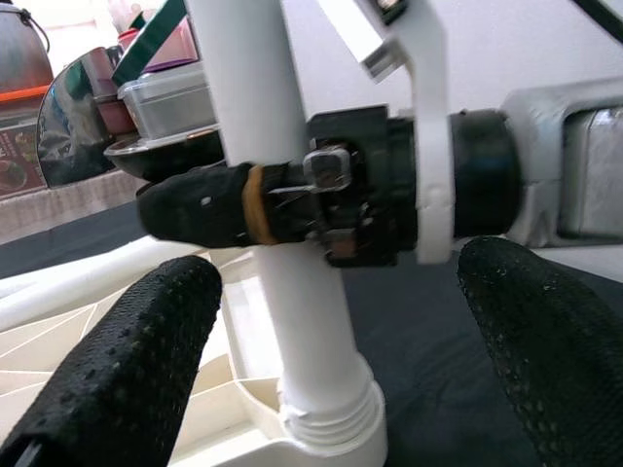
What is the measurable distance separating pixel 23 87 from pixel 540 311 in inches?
44.87

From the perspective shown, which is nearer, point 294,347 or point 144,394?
point 144,394

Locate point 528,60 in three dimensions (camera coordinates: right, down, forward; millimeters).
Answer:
(197, -148, 352)

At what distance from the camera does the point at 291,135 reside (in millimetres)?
145

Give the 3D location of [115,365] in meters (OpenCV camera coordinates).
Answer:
(-0.029, 0.021, 0.060)

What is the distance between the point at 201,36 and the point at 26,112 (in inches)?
39.76

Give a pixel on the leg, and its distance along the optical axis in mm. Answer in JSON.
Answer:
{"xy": [292, 322], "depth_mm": 176}

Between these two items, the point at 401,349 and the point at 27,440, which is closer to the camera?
the point at 27,440

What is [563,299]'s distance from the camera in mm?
69

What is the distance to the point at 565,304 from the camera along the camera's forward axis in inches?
2.67

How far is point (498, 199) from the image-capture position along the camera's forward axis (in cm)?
12.5

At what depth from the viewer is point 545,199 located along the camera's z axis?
120 millimetres

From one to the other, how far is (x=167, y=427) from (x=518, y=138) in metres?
0.122

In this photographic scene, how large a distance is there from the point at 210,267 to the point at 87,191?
1018 mm

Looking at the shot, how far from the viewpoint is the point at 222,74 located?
142 mm

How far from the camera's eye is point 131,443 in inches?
2.42

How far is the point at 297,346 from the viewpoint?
0.181 m

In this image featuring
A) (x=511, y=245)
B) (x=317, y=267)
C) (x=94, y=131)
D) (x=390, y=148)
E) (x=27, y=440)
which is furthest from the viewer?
(x=94, y=131)
